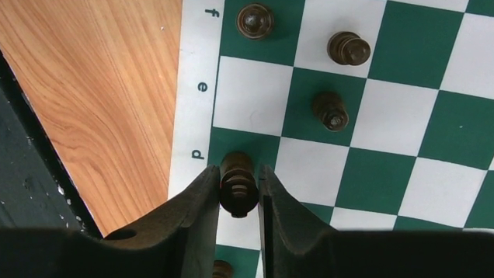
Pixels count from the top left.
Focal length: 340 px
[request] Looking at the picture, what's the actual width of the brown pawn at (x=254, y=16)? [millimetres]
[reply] 13 millimeters
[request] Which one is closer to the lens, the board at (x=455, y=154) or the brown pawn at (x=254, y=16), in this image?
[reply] the brown pawn
